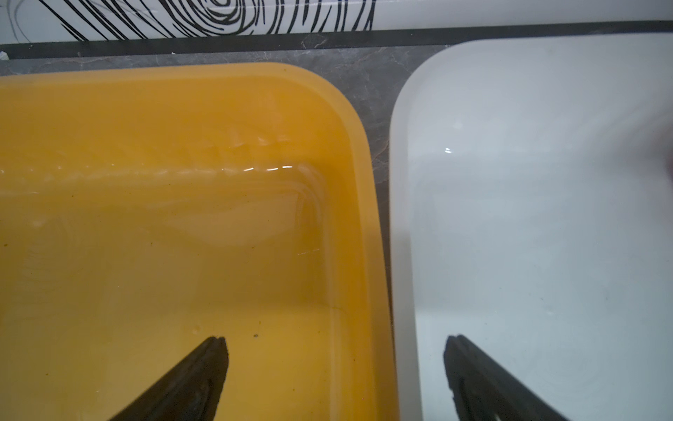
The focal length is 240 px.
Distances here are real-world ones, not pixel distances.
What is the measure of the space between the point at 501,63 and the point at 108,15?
34.0 cm

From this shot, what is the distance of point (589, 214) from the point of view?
6.33 inches

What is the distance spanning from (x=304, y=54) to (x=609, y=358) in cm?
29.5

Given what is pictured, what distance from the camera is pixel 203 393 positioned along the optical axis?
0.270 ft

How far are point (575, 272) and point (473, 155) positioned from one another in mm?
95

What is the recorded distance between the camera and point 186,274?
160 mm

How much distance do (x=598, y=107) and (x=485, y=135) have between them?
0.06 metres

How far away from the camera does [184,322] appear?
0.501 feet

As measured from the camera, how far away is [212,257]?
0.532 ft

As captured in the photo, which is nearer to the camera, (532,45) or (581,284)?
(532,45)

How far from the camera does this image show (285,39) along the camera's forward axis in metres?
0.24

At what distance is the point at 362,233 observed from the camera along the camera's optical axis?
95mm

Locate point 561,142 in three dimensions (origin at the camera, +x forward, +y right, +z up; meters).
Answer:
(0.165, 0.161, 0.046)

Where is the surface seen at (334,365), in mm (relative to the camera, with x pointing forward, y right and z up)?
(143, 1, -87)

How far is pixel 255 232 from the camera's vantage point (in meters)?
0.17

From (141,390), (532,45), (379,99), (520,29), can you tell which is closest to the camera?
(532,45)

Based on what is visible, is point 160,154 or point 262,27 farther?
point 262,27

